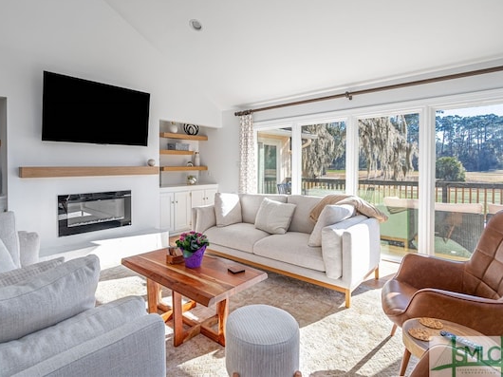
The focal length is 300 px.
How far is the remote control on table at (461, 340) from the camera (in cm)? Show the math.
Edge pixels: (440, 331), (480, 349)
True size: about 19.3 cm
Size in pixels = sqrt((480 - 440)^2 + (349 - 331)^2) = 44 px
Depth = focal length * true size / size in pixels = 300 * 19.3 / 44 = 131.6 cm
